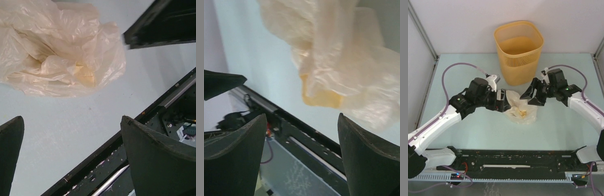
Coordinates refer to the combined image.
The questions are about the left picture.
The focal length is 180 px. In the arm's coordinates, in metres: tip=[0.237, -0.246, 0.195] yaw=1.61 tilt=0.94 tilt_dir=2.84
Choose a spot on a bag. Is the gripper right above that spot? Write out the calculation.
Bag: at (35, 49)
Spot straight below the gripper: (29, 107)
Error right in the picture: about -0.007 m (as if seen from straight overhead; perspective puts the point's pixel right of the landing spot)
Error up in the picture: about 0.085 m
Picture right, in the arm's axes = (cos(yaw), sin(yaw)) = (cos(1.61), sin(1.61)) = (-0.039, 0.999)
Picture up, in the arm's axes = (-sin(yaw), cos(yaw)) = (-0.999, -0.039)
Move = error right * picture right + error up * picture up = -0.007 * (-0.039, 0.999) + 0.085 * (-0.999, -0.039) = (-0.085, -0.010) m
Target = tip + move = (0.237, -0.246) + (-0.085, -0.010) = (0.152, -0.256) m
Length of the move = sqrt((-0.085)^2 + (-0.010)^2) = 0.086 m
Lined up (within 0.02 m)? 0.086 >= 0.02, so no
